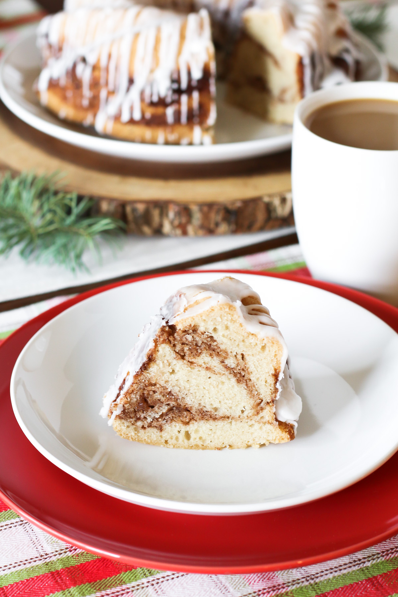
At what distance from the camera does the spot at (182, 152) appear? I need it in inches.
26.8
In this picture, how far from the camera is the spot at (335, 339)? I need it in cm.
49.6
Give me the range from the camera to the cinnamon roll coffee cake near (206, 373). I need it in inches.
17.9
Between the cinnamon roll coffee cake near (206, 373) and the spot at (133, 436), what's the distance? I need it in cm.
4.8
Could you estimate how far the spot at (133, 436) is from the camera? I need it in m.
0.453
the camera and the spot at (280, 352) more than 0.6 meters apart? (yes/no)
no
